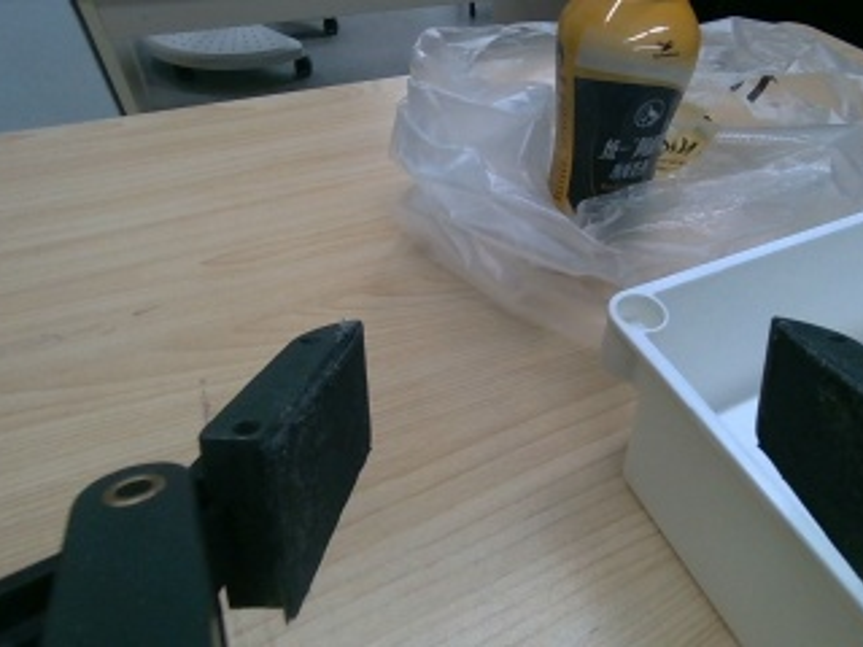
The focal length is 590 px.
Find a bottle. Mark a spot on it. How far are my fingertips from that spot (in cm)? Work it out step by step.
Where the fingertips would meet: pixel (554, 362), depth ≈ 11.4 cm
Bottle: pixel (624, 39), depth ≈ 22.1 cm
Ahead = object depth - fingertip depth = 22.1 - 11.4 = 10.7 cm
Right of the fingertips ≈ 3.6 cm
Down from the fingertips ≈ -11.6 cm
Distance = √(ahead² + right² + down²) = √(10.7² + 3.6² + (-11.6)²) = 16.2 cm
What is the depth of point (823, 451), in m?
0.084
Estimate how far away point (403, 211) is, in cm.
33.5
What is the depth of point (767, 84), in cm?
35.8
